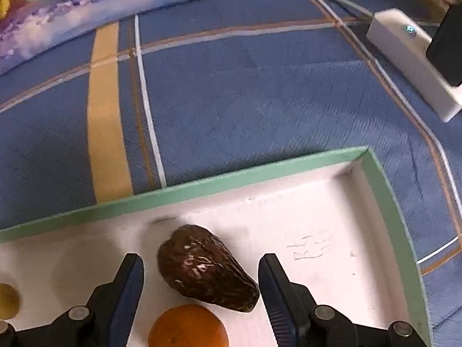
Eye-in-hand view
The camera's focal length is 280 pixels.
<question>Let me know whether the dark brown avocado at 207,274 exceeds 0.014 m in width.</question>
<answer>Yes.</answer>
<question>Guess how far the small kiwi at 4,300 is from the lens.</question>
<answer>0.138 m.</answer>
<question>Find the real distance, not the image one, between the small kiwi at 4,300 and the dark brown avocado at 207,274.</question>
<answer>0.136 m.</answer>
